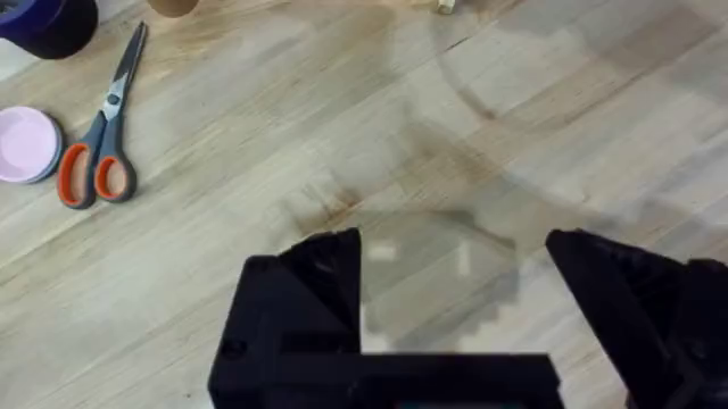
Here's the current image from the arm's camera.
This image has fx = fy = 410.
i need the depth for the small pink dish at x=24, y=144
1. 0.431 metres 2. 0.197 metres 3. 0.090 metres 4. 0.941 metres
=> 1. 0.431 metres
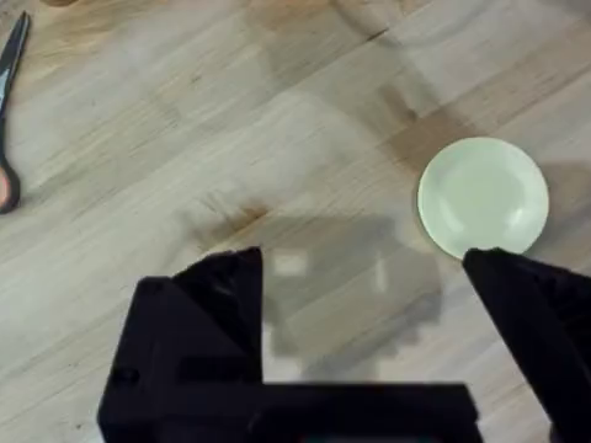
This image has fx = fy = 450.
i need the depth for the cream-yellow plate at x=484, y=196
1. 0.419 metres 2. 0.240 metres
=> 1. 0.419 metres
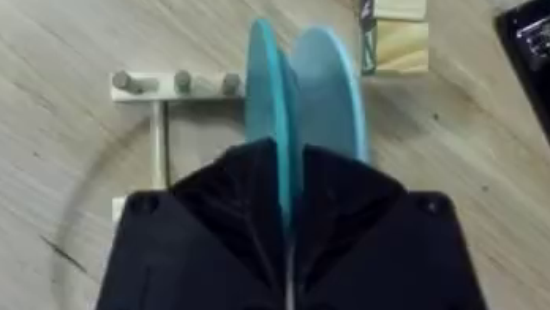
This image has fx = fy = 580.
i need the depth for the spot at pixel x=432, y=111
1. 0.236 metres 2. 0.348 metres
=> 2. 0.348 metres
